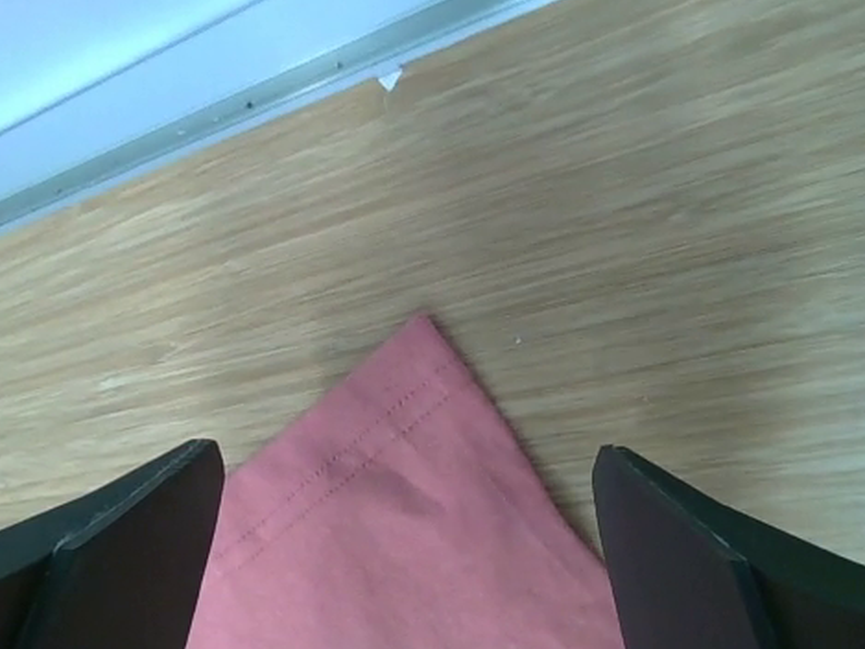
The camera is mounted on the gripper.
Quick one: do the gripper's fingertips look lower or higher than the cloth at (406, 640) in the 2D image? higher
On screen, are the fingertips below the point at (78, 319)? yes
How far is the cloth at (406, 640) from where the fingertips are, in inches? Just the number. 2.8
